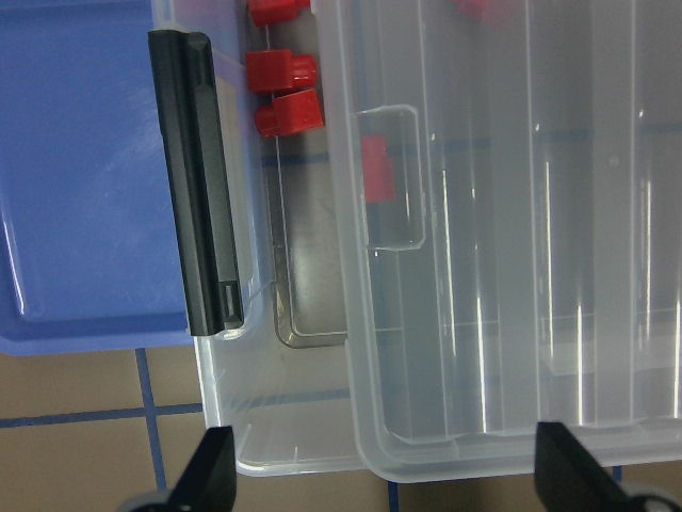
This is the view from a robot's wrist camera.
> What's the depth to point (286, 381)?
49.5 centimeters
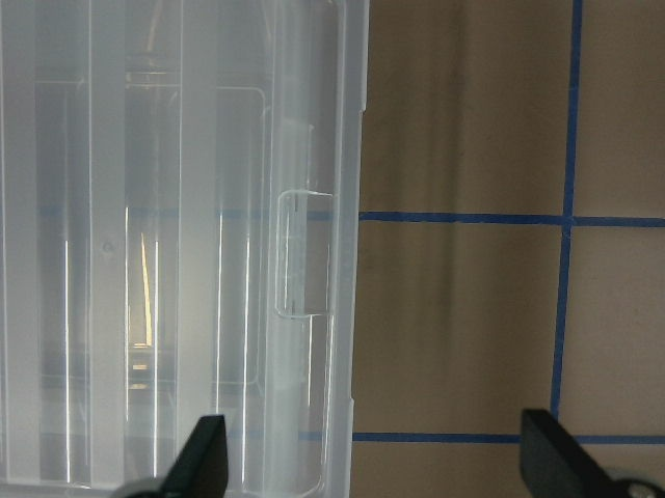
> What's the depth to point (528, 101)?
49.7 centimeters
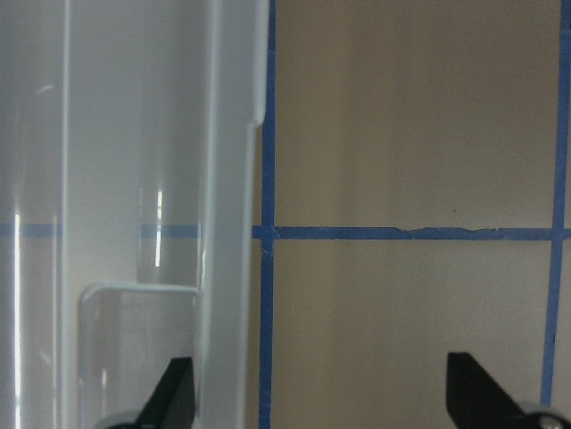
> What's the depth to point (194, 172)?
31.9 centimeters
